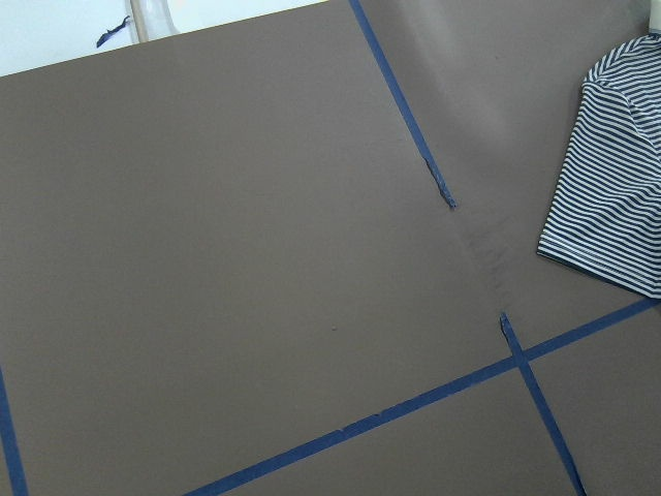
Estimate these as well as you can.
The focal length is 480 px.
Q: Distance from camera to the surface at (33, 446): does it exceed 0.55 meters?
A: No.
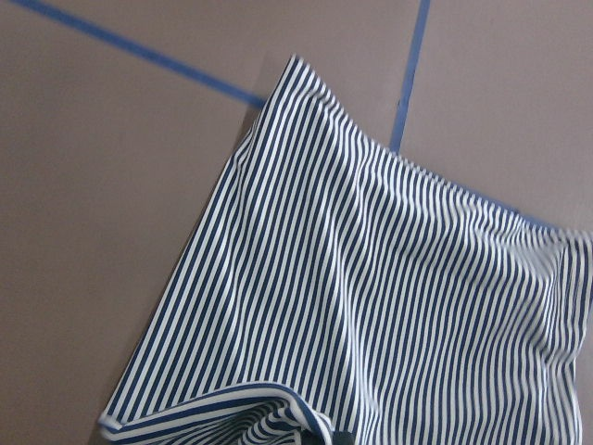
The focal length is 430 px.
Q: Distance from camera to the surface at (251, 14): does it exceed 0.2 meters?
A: Yes.
